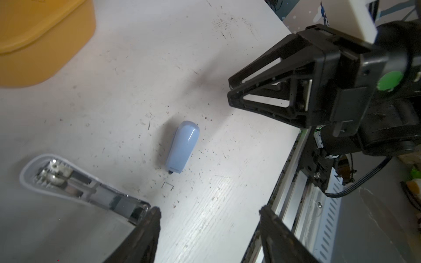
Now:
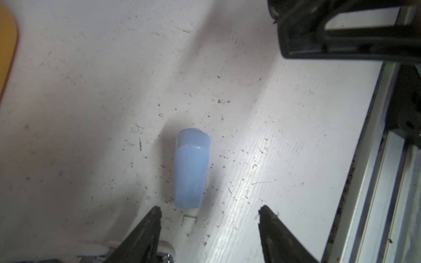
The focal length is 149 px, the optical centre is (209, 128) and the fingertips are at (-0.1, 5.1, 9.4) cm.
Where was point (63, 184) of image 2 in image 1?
[85, 132]
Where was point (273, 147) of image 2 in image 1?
[232, 156]
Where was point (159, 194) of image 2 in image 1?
[152, 162]
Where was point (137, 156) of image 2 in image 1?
[144, 132]
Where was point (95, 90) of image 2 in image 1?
[130, 83]
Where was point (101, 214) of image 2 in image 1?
[106, 162]
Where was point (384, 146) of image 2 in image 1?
[295, 179]
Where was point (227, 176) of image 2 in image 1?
[200, 165]
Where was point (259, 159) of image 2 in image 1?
[222, 161]
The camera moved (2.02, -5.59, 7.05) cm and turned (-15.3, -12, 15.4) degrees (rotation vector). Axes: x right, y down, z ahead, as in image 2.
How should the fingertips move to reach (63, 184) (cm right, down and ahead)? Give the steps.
Same point in image 1: (85, 132)
Lens distortion: small
With the camera's turn undone = (85, 132) rotated by (15.3, 12, -15.4) degrees = (130, 119)
Shift in x = 130 - 63 = 67 px
Pixels from centre = 130 - 209 = -79 px
Depth = (focal length * move right - pixels from centre * move ahead) / shift = (149 * 2.02 - (-79) * 7.05) / 67 = (300.98 - (-556.95)) / 67 = 857.93 / 67 = 12.8 cm
Right of the camera: about -12.7 cm
Down from the camera: about 4.6 cm
Offset = (right, down, depth) - fingertips = (-12.7, 4.6, 12.8) - (-0.1, 5.1, 9.4) = (-12.6, -0.5, 3.4) cm
Between the fingers? no
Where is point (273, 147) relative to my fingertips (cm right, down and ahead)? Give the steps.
Same point in image 1: (232, 156)
Lens distortion: small
With the camera's turn undone = (232, 156) rotated by (15.3, 12, -15.4) degrees = (267, 105)
Shift in y = 105 - 147 = -42 px
Pixels from centre = 105 - 128 = -23 px
Depth = (focal length * move down - pixels from centre * move ahead) / shift = (149 * (-5.59) - (-23) * 7.05) / (-42) = (-832.91 - (-162.15)) / (-42) = -670.76 / (-42) = 16.0 cm
Right of the camera: about 6.8 cm
Down from the camera: about 1.9 cm
Offset = (right, down, depth) - fingertips = (6.8, 1.9, 16.0) - (-0.1, 5.1, 9.4) = (6.9, -3.2, 6.6) cm
Between the fingers? no
